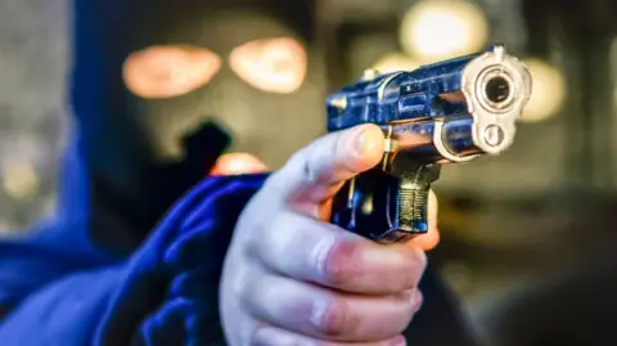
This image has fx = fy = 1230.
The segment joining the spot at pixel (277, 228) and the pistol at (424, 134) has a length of 13.3 cm.
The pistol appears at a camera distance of 57.4 cm.
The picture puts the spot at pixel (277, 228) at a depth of 67.5 cm.
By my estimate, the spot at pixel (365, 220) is 63.8 cm from the camera.
